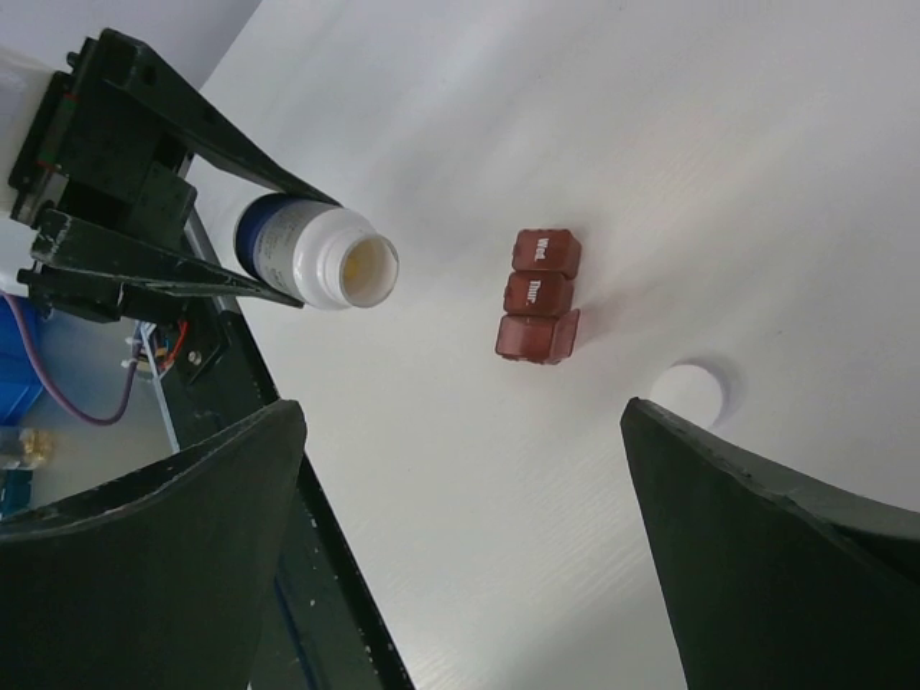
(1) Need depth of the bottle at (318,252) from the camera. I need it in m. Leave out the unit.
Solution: 0.257
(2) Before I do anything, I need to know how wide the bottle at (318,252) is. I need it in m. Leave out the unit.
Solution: 0.047
